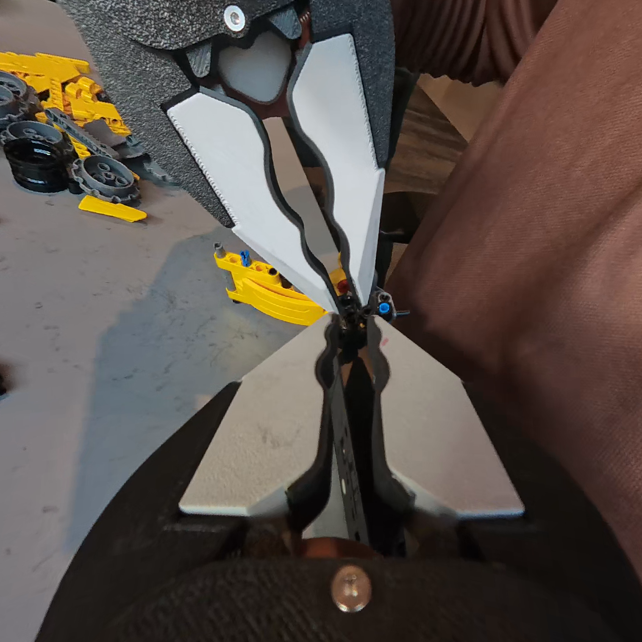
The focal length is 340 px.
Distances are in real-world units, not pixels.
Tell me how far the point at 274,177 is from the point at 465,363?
0.428ft

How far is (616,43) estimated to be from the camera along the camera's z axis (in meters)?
0.14

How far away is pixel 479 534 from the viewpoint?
0.05 m

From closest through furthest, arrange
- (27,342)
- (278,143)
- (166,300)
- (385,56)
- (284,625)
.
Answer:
(284,625), (385,56), (27,342), (166,300), (278,143)

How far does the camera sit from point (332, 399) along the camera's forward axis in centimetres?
17.6

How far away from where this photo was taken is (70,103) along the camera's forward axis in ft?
1.05

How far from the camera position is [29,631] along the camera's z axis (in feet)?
0.41

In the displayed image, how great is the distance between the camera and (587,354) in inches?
4.89

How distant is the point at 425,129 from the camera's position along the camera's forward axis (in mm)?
2773

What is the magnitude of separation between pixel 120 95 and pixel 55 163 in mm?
182

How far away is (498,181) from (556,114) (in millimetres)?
35

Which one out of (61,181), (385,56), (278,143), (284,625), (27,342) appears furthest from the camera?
(278,143)

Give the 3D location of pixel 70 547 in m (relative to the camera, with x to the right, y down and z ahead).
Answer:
(-0.100, 0.093, 0.142)

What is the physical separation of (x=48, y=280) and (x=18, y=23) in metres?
0.36

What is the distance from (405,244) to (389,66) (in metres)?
0.30

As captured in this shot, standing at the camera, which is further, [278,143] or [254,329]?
[278,143]

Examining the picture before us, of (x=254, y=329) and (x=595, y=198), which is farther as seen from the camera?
(x=254, y=329)

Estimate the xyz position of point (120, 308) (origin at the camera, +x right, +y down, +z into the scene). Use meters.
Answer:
(-0.119, -0.006, 0.222)

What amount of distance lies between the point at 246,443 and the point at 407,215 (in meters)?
0.40

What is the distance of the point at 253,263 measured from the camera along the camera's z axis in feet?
0.70

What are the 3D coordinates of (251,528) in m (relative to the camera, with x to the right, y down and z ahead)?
(-0.012, 0.038, 0.061)

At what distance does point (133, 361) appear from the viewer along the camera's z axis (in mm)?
201

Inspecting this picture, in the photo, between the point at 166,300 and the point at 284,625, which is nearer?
the point at 284,625
